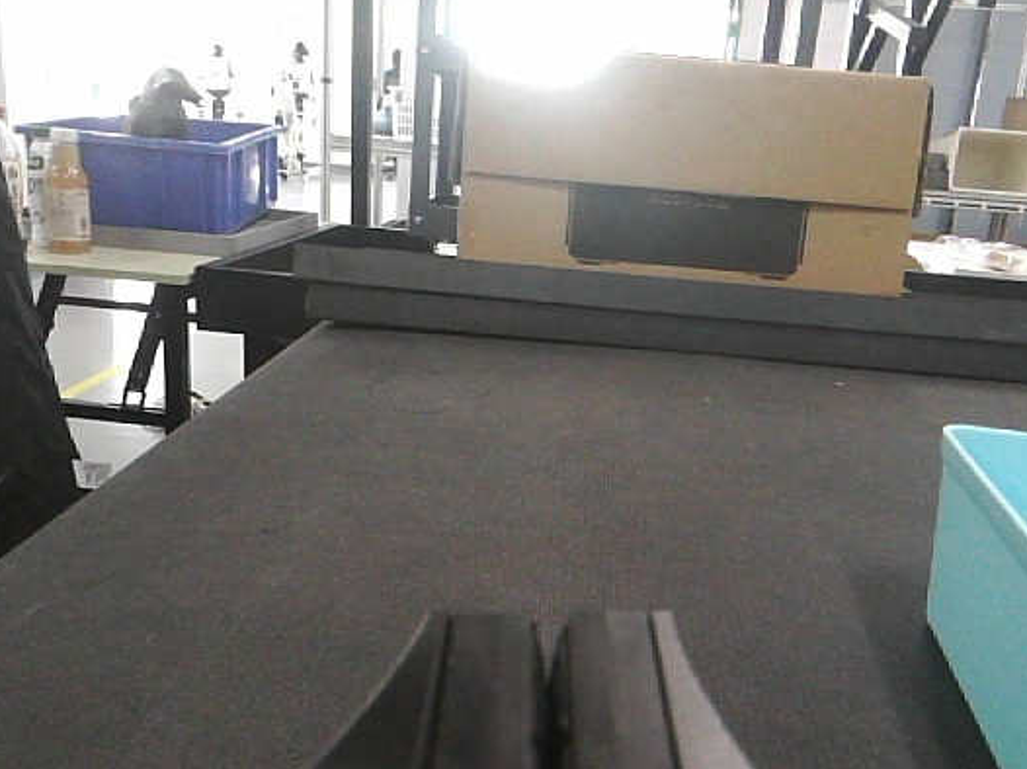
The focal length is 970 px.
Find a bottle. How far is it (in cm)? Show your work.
Pixel: (65, 190)
Opposite edges: (63, 129), (68, 252)
Size in the image = √((68 − 63)² + (252 − 129)²) = 123 px
True size ≈ 20.6 cm
Distance = focal length × true size / size in the image = 970 × 20.6 / 123 = 162.5 cm
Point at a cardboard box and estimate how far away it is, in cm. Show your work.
Pixel: (688, 168)
Opposite edges: (464, 149), (921, 188)
Size in the image = √((921 − 464)² + (188 − 149)²) = 459 px
True size ≈ 48.2 cm
Distance = focal length × true size / size in the image = 970 × 48.2 / 459 = 101.9 cm
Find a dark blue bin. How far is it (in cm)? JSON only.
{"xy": [155, 168], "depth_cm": 179.1}
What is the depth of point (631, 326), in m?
1.054
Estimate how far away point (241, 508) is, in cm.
58.7
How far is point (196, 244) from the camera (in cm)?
180.0
